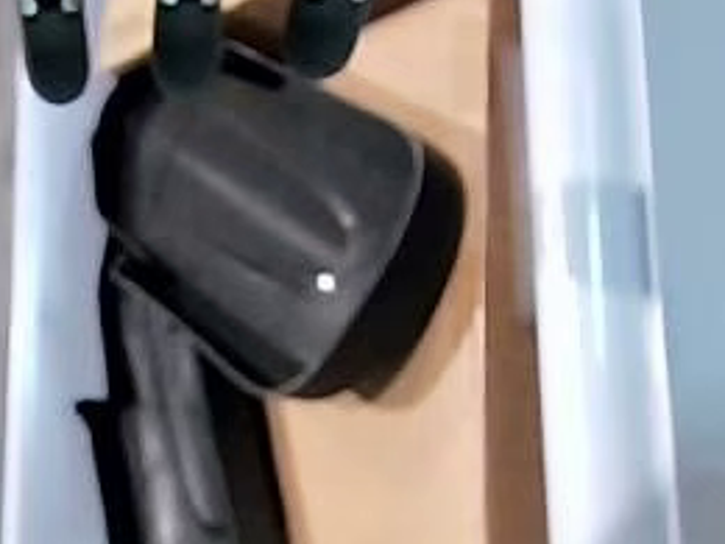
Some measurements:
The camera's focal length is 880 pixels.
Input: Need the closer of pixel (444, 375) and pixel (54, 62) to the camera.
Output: Pixel (54, 62).
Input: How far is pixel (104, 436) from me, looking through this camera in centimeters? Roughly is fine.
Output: Approximately 43 cm.
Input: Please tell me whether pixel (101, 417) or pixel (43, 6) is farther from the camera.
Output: Pixel (101, 417).
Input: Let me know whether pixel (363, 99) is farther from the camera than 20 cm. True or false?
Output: True.
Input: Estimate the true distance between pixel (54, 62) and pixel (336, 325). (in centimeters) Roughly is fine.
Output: Approximately 20 cm.
